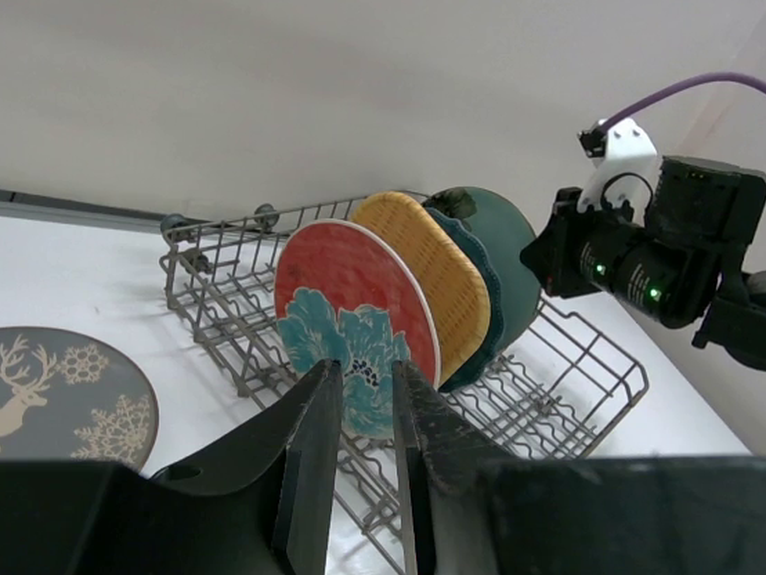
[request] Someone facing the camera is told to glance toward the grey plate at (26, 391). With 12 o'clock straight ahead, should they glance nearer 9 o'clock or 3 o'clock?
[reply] 3 o'clock
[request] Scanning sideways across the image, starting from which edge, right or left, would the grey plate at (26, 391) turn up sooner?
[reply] left
